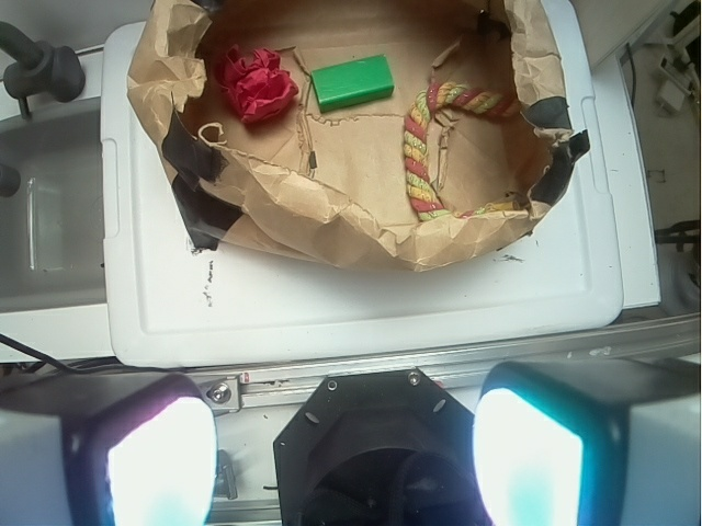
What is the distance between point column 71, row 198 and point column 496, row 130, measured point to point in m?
Approximately 0.360 m
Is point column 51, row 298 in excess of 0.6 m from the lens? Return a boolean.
False
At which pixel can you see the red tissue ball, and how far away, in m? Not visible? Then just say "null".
column 255, row 81, 0.256 m
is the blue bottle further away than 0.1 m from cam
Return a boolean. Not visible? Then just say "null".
null
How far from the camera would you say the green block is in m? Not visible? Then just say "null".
Approximately 0.283 m
